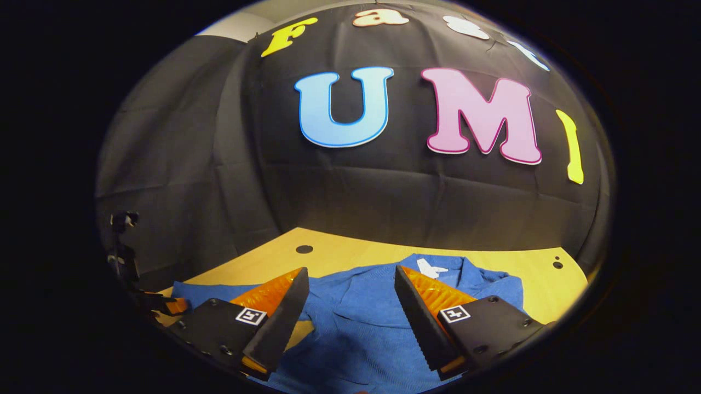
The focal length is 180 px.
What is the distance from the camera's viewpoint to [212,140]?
486 millimetres

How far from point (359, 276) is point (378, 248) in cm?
16.0

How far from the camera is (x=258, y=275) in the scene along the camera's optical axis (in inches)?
13.95

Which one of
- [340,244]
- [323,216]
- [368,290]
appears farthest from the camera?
[323,216]

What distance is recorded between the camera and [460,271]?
34.8 centimetres

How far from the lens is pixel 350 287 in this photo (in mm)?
337

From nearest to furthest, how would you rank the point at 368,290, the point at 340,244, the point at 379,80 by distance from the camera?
the point at 368,290 < the point at 379,80 < the point at 340,244

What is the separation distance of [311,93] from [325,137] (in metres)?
0.19

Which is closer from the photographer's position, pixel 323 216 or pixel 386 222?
pixel 386 222

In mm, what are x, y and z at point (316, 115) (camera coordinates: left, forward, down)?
(110, 485, -308)

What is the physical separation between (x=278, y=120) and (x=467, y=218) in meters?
0.71

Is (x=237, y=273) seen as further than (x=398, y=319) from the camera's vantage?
Yes

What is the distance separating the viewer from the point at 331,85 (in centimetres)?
44.0

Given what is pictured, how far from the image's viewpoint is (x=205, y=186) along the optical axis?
0.52m

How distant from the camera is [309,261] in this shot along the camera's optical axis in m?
0.44

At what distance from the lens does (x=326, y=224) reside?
626mm

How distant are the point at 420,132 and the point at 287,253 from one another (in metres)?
0.54

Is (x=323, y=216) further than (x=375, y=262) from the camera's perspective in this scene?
Yes

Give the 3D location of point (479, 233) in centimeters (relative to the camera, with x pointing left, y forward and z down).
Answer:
(-38.3, 41.7, 10.9)

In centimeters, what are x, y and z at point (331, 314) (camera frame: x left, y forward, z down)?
(3.7, 25.8, 23.5)

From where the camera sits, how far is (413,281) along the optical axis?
11.4 cm

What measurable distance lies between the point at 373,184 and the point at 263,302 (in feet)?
1.50

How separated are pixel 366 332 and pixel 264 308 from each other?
23.9 cm
